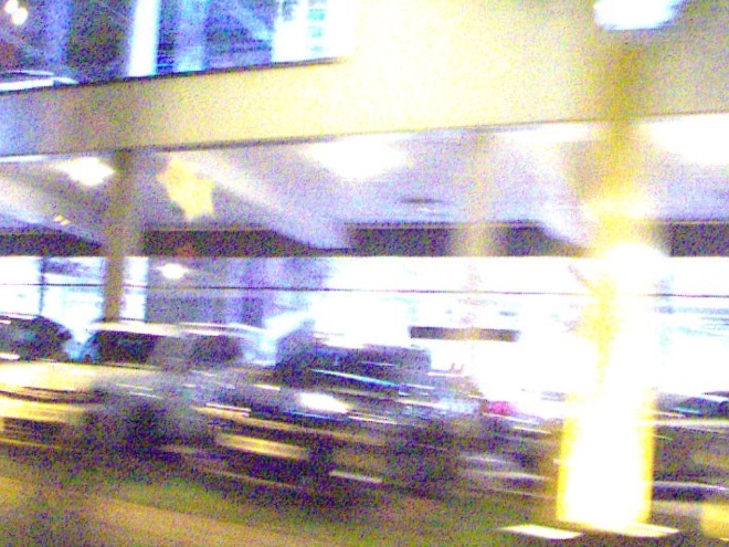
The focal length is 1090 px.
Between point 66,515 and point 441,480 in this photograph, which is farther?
point 441,480

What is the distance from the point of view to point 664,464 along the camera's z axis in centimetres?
1413

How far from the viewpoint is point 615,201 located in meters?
9.60

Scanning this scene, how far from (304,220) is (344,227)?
2195 millimetres

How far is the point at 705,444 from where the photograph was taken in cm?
1424

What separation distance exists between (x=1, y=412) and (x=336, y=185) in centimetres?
1111

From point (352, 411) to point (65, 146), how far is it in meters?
9.59

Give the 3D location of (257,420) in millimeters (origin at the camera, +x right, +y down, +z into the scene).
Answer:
(-982, 1289, 9842)

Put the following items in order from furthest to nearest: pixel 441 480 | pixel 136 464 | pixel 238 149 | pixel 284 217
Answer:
pixel 284 217 > pixel 238 149 > pixel 441 480 > pixel 136 464

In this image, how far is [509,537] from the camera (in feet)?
35.5

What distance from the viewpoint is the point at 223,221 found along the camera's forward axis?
26078 mm

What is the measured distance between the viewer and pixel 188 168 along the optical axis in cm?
1859

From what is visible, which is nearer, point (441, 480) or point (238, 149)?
point (441, 480)

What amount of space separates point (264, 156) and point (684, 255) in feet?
28.8

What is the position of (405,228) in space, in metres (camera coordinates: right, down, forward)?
(0.90, -0.95, 25.09)

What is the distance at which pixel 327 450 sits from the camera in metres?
9.63

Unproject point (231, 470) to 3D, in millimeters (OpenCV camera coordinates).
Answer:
(-1247, 1761, 9980)

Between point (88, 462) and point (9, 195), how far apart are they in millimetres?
20362

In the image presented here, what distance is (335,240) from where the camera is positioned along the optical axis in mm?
24715

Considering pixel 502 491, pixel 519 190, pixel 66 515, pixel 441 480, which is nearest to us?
pixel 66 515

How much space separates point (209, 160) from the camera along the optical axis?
1927 cm

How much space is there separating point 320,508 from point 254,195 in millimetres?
11002

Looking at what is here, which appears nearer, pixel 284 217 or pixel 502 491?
pixel 502 491
